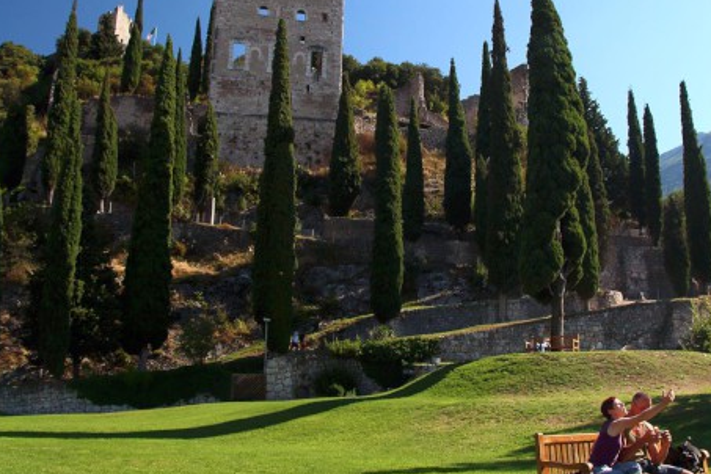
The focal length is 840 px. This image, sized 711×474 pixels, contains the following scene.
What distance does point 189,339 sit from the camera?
33566 mm

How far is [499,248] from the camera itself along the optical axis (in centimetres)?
3659

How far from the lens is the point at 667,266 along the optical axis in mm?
44110

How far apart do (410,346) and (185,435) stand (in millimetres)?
12434

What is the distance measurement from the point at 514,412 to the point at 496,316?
58.0 feet

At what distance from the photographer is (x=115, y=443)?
16.1 m

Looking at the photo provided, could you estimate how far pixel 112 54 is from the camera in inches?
3065

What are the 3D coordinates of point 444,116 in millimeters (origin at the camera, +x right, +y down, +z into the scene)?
(7539, -10109, 70545)

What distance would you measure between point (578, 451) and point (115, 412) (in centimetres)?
2275

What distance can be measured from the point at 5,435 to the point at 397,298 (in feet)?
64.7

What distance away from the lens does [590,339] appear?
106 ft

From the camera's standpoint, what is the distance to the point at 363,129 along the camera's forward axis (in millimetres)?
59419

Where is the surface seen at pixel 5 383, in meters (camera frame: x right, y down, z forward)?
(-12.77, 5.36, 31.62)

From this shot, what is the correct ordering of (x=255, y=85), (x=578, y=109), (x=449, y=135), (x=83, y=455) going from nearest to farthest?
1. (x=83, y=455)
2. (x=578, y=109)
3. (x=449, y=135)
4. (x=255, y=85)

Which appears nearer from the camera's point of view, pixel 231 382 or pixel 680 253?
pixel 231 382

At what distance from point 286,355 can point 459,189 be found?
65.8ft

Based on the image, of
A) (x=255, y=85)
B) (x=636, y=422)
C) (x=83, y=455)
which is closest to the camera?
(x=636, y=422)

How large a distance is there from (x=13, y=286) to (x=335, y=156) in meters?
18.3

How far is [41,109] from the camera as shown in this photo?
6169 cm

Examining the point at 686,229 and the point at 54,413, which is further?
the point at 686,229

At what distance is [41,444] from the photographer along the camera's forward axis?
15.6 metres

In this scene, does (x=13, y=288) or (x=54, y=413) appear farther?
(x=13, y=288)

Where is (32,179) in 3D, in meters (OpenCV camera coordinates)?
(-19.22, -3.43, 51.21)
